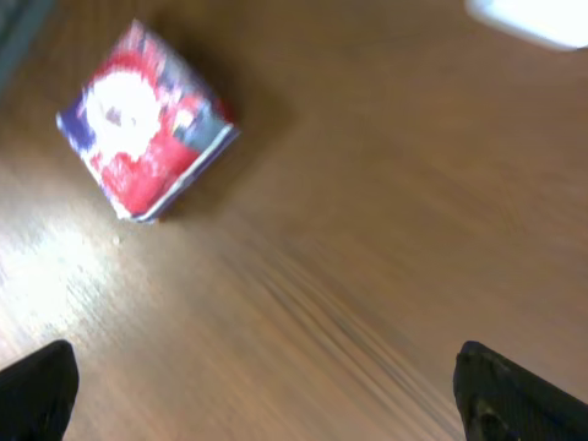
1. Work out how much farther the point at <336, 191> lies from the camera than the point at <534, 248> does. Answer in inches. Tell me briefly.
1.7 in more distance.
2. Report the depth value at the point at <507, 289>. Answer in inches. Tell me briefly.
11.3 in.
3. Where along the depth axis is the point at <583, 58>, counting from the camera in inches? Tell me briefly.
11.6 in from the camera.
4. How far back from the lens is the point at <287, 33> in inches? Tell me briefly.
14.2 in or so.
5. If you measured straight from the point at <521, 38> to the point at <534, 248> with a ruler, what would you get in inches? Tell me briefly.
I'd say 6.1 in.
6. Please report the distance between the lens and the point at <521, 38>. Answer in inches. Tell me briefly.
Roughly 12.1 in.
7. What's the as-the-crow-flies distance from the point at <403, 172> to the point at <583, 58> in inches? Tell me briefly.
About 5.6 in, straight-line.
